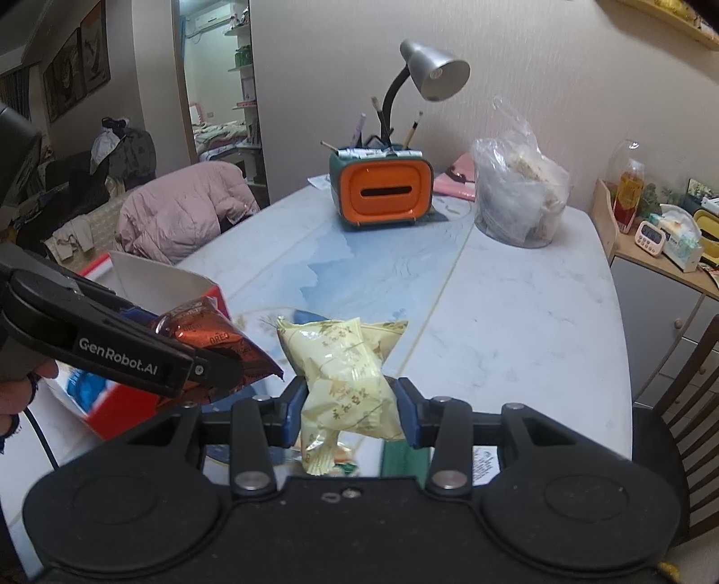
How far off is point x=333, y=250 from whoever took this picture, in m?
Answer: 0.597 m
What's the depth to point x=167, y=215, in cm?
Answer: 96.7 cm
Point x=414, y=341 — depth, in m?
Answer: 0.419 m
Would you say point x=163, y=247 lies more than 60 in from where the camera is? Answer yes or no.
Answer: no
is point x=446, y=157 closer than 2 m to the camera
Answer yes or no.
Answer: yes
